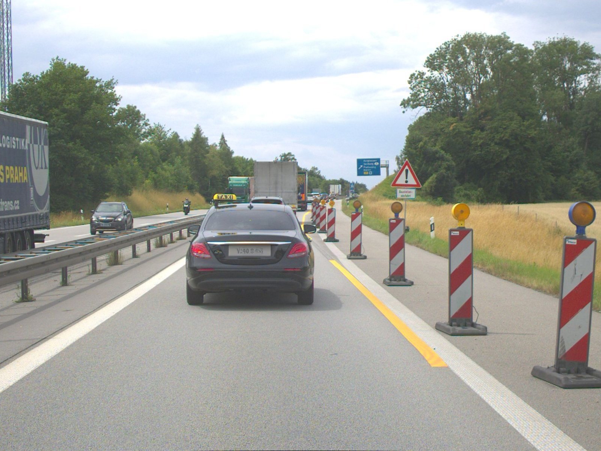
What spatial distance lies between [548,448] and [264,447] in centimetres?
175

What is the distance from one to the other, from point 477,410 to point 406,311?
27.4 ft

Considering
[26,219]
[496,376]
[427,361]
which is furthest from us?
[26,219]

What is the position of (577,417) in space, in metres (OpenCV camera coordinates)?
(1.95, 1.34, 9.10)

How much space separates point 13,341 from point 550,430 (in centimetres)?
744

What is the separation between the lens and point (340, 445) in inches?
318

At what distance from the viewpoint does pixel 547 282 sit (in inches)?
892

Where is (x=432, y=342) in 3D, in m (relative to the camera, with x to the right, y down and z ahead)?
(1.41, 1.24, 13.78)

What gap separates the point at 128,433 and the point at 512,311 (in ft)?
33.2

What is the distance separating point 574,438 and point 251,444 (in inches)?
82.1

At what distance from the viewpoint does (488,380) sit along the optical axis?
35.8ft

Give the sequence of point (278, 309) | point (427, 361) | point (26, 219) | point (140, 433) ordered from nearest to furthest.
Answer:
point (140, 433)
point (427, 361)
point (278, 309)
point (26, 219)

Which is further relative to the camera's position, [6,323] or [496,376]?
[6,323]

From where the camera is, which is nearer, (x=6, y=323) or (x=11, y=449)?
(x=11, y=449)

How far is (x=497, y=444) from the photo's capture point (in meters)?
8.08

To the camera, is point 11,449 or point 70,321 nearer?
point 11,449

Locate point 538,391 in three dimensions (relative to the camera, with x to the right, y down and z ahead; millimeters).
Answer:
(1908, 1319, 10346)

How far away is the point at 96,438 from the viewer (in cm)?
821

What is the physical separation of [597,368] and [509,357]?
1116mm

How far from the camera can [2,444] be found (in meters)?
7.95

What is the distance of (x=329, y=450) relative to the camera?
25.8 feet

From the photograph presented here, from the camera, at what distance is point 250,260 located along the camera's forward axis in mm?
16892

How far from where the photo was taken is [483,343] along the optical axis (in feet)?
45.5
